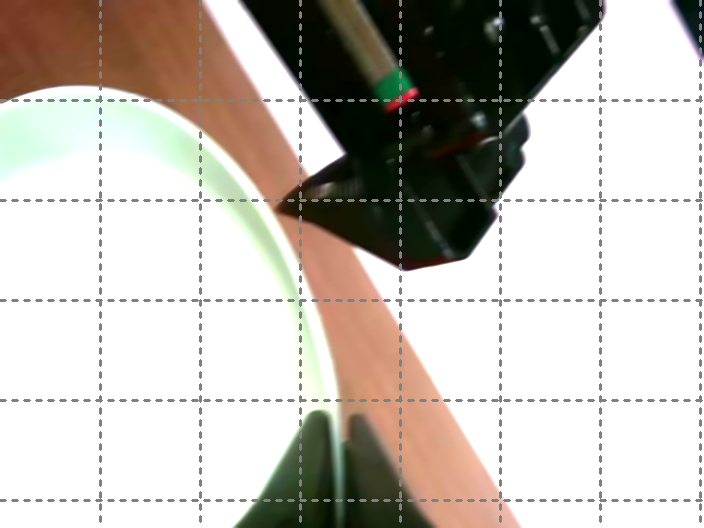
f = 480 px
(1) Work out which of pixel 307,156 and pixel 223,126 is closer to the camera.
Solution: pixel 223,126
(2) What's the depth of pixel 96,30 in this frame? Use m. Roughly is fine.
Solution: about 0.42 m
